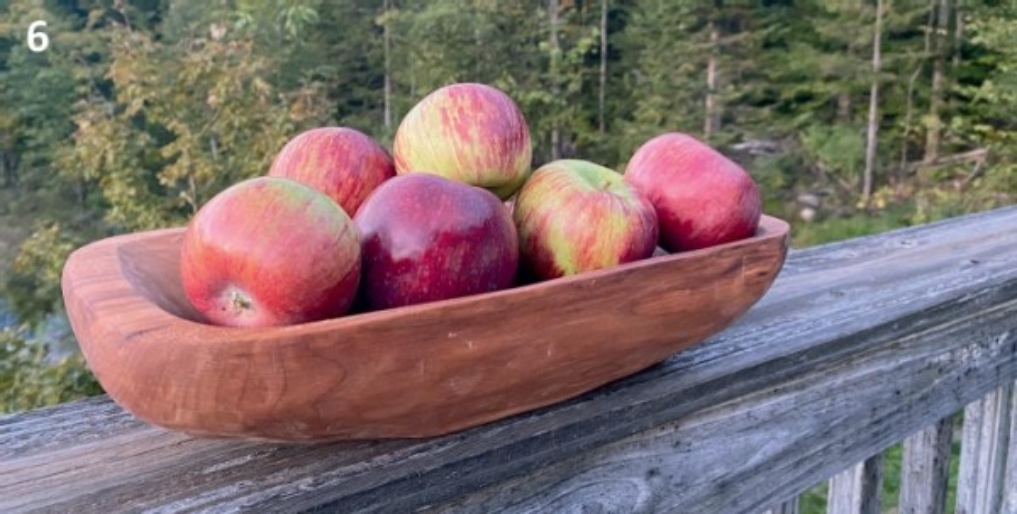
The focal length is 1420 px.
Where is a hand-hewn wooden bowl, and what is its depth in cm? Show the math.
Location: (394, 345)
Edge pixels: (88, 360), (770, 284)
Apparent size = √((770 − 88)² + (360 − 284)²) = 686 px
Actual size ≈ 32.7 cm
Distance from the camera = focal length × actual size ÷ apparent size = 1420 × 32.7 ÷ 686 = 67.7 cm
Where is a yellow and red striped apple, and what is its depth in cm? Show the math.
Location: (270, 255)
Edge pixels: (180, 258), (360, 253)
Apparent size = √((360 − 180)² + (258 − 253)²) = 180 px
Actual size ≈ 8.6 cm
Distance from the camera = focal length × actual size ÷ apparent size = 1420 × 8.6 ÷ 180 = 67.8 cm
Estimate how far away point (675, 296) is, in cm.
75.9
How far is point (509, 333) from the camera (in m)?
0.691
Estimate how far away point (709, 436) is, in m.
0.829
